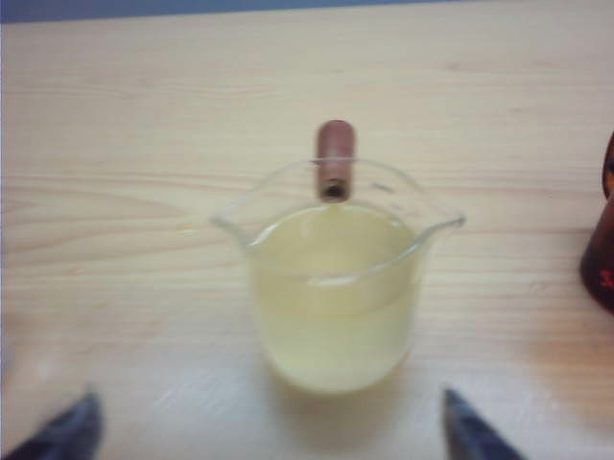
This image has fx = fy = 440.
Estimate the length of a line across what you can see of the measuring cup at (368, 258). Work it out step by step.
Real size ≈ 10.2 cm
Endpoints: (254, 303), (460, 224)
Size in the image = √((460 − 254)² + (303 − 224)²) = 221 px
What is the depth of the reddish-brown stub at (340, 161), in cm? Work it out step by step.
Real size ≈ 1.2 cm
Endpoints: (321, 161), (351, 161)
Size in the image = 351 − 321 = 30 px
Depth = focal length × real size / size in the image = 440 × 1.2 / 30 = 17.6 cm
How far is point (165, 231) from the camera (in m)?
0.218
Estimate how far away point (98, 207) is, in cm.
23.6
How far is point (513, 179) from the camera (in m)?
0.234
